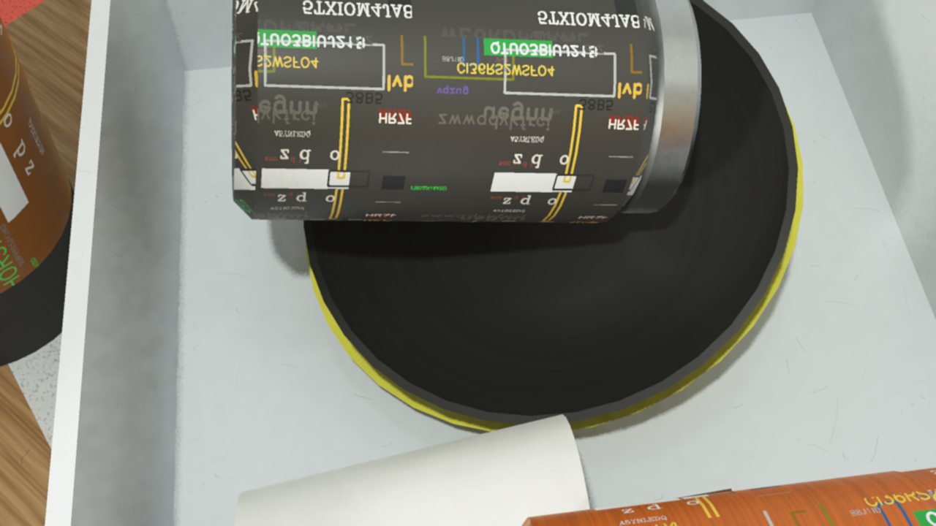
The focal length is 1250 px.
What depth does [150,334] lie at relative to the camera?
1.396 feet

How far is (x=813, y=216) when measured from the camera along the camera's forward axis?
0.507 meters

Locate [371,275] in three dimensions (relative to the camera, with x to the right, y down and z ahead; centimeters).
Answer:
(-3.6, 0.5, 46.1)

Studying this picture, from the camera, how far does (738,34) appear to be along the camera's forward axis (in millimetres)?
440

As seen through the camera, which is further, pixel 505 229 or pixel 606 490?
pixel 505 229

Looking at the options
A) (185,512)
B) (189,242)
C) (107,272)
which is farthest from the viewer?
(189,242)

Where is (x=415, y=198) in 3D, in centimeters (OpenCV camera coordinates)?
(-1.6, -2.0, 39.3)

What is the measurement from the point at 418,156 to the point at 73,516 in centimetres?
14.5

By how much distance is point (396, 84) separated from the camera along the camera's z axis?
14.58 inches

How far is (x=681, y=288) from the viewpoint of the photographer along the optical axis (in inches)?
17.40

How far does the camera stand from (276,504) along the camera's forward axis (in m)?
0.360

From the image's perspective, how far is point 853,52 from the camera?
0.531 metres

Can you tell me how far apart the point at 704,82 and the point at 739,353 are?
0.334ft

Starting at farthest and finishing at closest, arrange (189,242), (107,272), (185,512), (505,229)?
1. (189,242)
2. (505,229)
3. (185,512)
4. (107,272)

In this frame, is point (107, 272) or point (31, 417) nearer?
point (107, 272)

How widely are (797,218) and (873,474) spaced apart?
5.93 inches

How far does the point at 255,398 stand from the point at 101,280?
11.1 centimetres

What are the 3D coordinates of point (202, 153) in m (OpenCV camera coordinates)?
(-0.113, -0.046, 0.531)

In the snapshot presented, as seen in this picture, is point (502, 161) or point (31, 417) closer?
point (502, 161)

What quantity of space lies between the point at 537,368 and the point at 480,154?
0.094m

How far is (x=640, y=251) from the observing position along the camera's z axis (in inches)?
17.92

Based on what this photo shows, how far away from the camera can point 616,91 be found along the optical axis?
1.261 ft

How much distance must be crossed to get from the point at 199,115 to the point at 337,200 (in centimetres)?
17.8
